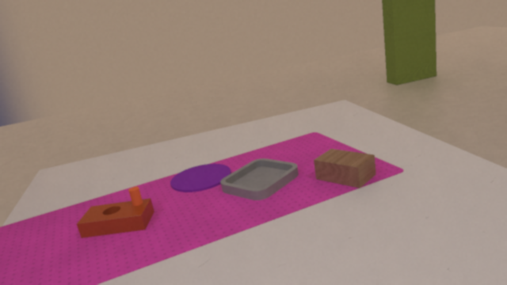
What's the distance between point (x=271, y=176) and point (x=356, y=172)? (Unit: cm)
13.8
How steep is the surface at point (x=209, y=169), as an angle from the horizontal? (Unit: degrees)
0
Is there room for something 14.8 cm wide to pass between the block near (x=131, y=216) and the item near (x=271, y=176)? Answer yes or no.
no
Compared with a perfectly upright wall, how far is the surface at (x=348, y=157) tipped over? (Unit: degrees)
90
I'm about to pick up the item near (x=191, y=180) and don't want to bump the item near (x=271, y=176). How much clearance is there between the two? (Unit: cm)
1.3
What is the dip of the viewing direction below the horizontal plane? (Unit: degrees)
19
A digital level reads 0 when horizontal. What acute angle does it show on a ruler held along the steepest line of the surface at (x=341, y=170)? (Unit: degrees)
90
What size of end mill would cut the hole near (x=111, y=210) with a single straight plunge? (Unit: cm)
2.5
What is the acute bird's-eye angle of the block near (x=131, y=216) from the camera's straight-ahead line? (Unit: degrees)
85
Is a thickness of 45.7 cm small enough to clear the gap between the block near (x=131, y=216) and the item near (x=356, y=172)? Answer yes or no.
no
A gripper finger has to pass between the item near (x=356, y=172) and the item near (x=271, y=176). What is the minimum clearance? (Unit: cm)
3.3
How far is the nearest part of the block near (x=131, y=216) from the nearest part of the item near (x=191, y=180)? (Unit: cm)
6.3
